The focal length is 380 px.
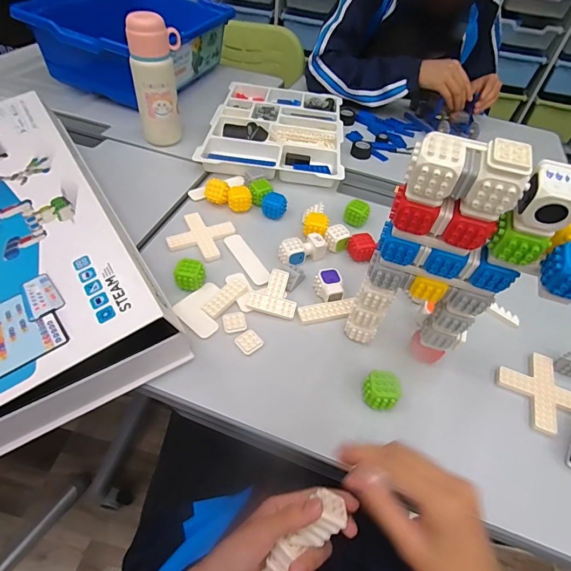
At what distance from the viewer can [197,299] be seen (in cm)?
49.9

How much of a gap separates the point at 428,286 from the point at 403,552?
21.3cm

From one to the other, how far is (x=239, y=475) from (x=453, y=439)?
0.269m

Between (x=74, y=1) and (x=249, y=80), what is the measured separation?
442 mm

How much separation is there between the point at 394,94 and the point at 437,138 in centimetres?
71.0

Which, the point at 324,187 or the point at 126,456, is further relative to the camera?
the point at 126,456

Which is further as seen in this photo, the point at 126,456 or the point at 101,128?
the point at 126,456

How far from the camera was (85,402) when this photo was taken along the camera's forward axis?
38.7 centimetres

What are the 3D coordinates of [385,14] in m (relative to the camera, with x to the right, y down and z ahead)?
(0.257, -0.694, 0.968)

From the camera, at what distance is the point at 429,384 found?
453 millimetres

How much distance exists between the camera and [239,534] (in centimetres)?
32.6

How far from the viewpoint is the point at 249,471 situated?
1.627ft

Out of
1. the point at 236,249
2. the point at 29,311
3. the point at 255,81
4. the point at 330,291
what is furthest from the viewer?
the point at 255,81

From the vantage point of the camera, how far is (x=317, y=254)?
1.842ft

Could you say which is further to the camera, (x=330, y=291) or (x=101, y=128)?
(x=101, y=128)

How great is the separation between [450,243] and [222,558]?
1.054 ft

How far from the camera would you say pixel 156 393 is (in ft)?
1.363

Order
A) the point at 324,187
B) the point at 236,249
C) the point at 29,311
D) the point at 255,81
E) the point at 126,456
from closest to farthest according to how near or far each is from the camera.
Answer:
1. the point at 29,311
2. the point at 236,249
3. the point at 324,187
4. the point at 126,456
5. the point at 255,81

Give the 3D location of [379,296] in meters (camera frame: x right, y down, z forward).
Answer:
(0.097, 0.011, 0.392)

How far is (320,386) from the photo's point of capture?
0.444 m

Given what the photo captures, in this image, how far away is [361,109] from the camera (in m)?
0.900

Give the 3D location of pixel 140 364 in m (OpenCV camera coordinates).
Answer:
(-0.159, 0.086, 0.415)

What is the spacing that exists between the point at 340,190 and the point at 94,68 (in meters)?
0.679
